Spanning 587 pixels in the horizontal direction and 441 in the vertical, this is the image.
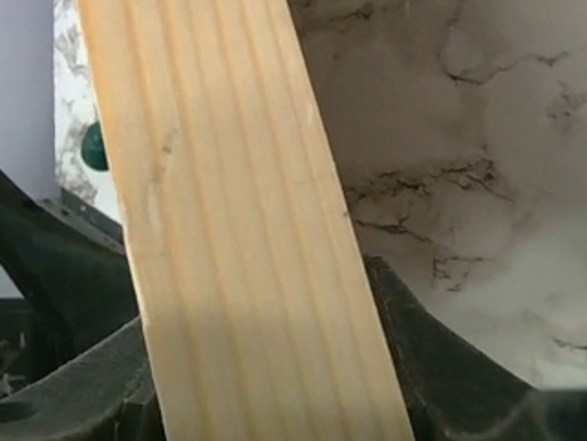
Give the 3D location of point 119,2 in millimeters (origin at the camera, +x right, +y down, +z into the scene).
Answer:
(-23, -29, 94)

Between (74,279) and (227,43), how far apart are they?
24.0 cm

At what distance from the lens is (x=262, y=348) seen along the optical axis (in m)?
0.087

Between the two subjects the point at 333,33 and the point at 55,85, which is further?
the point at 55,85

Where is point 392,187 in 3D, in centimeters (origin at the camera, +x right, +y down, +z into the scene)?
(4.3, -1.5, 31.2)

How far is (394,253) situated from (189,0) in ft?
0.757

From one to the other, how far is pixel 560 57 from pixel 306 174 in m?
0.173

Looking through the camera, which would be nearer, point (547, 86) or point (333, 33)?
point (547, 86)

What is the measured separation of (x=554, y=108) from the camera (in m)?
0.239

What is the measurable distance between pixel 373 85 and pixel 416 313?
0.721 feet

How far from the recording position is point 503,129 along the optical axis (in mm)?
258

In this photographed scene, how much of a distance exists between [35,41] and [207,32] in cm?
69.5

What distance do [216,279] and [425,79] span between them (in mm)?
218

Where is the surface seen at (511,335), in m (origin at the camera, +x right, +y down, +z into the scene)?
(0.081, 0.043, 0.267)

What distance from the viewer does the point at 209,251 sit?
8.9 centimetres

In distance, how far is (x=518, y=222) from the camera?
258 millimetres

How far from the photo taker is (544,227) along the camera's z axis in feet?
0.817

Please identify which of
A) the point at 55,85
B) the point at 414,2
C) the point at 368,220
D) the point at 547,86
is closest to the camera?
the point at 547,86

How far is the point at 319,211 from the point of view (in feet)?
0.306

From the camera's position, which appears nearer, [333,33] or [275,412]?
[275,412]

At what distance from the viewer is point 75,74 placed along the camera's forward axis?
0.634 meters

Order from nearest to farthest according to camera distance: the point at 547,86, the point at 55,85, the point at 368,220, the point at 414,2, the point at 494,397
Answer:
the point at 494,397
the point at 547,86
the point at 414,2
the point at 368,220
the point at 55,85

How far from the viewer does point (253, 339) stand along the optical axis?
0.286 ft
